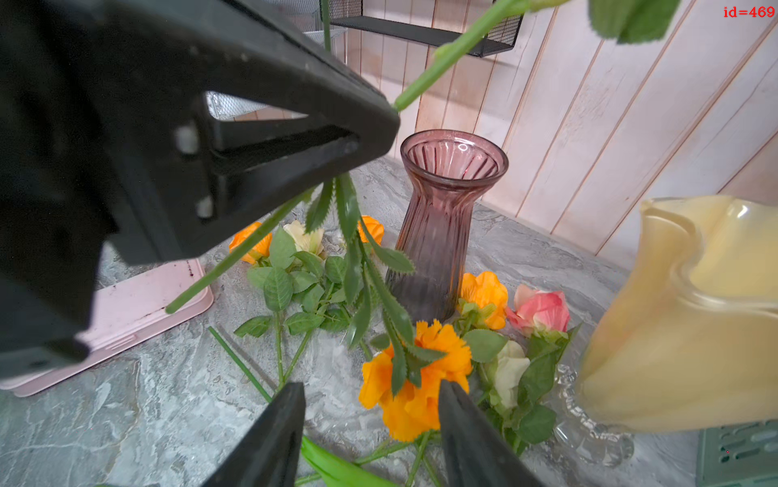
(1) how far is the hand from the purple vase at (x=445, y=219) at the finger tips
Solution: 20.3 cm
